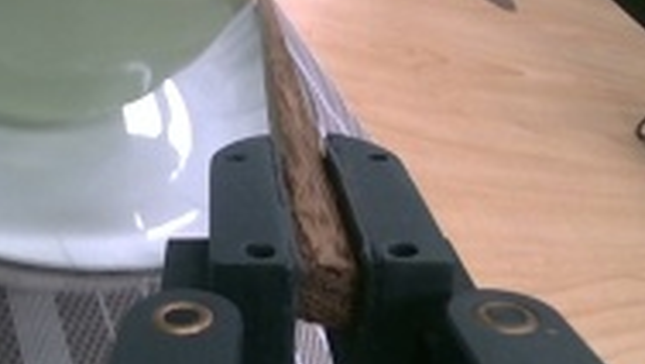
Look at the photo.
(1) Using depth, how far is point (482, 341) from point (512, 29)? Tell me briefly.
Solution: Straight line: 48 centimetres.
(2) How far is point (197, 22) from point (368, 355)? Tell me briefly.
Solution: The distance is about 11 centimetres.
(3) How far apart are point (39, 221) and point (560, 279) in real space, point to point? Tell me briefly.
Solution: Looks like 22 centimetres.
(4) Looking at this photo, what's the depth of point (39, 221)? Tell me briefly.
Solution: About 18 centimetres from the camera.
(5) Of the two, point (368, 355) and point (197, 22), which one is farther back? Tell me briefly.
Solution: Point (197, 22) is farther.
(6) How much further from the camera does point (512, 29) appear to be than point (560, 279)? Tell me briefly.
Solution: 21 centimetres.
(7) Depth-wise, point (482, 341) or point (118, 80): which comes first? Tell me briefly.
Solution: Pretty sure it's point (482, 341).
